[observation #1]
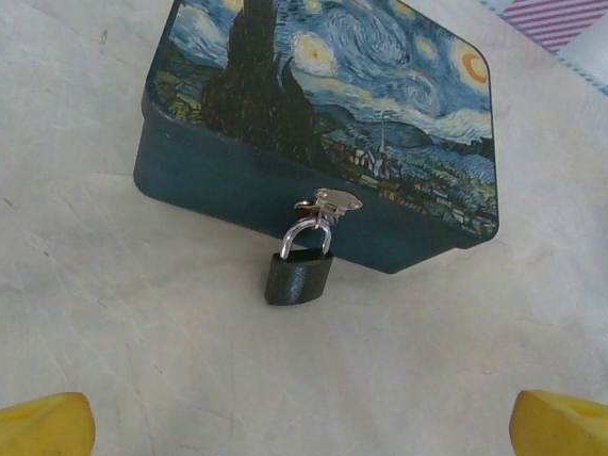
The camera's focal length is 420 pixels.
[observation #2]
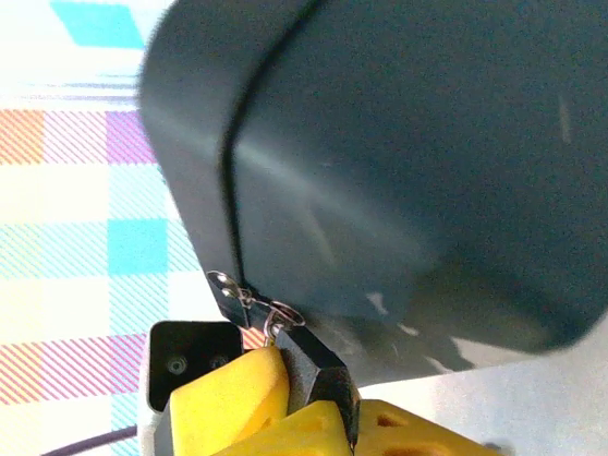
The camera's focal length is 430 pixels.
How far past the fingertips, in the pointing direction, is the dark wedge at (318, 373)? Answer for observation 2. approximately 0.5 centimetres
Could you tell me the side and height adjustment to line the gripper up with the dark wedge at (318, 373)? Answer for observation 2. left 0.7 centimetres, up 1.0 centimetres
